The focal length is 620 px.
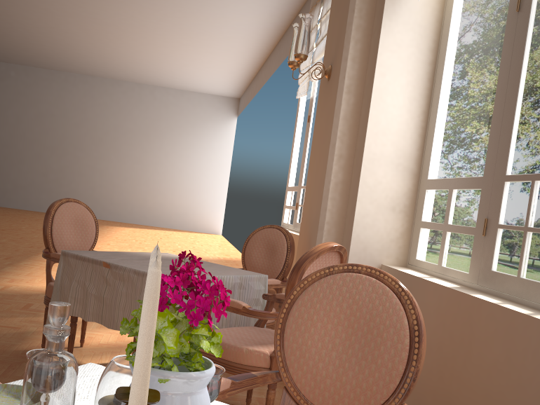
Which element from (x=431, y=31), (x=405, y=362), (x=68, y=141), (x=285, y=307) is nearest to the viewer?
(x=405, y=362)

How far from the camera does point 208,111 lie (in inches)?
708

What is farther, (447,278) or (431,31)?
(431,31)

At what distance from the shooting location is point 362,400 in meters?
1.52

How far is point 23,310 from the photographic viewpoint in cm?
465

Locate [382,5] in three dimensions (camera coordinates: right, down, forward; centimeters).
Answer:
(64, -113, 365)

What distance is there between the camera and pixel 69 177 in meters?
17.4

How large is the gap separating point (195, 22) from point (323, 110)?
7330 mm

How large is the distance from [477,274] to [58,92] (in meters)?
16.4

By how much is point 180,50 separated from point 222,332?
10896mm

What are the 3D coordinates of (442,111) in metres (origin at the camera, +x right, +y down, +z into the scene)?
(0.95, -0.50, 3.50)

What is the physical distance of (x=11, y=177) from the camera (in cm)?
1717

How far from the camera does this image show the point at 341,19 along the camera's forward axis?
3963 millimetres

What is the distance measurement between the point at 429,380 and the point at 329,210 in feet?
4.20

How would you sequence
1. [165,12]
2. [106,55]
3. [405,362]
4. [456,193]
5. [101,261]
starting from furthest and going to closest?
[106,55]
[165,12]
[456,193]
[101,261]
[405,362]

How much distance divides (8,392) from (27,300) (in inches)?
174

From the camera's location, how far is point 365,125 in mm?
3659

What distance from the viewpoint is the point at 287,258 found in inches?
152

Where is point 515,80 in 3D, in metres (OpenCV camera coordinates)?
(1.06, -0.52, 2.75)

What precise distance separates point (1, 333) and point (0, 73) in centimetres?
1508

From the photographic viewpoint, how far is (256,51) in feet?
40.3

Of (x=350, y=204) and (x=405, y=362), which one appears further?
(x=350, y=204)
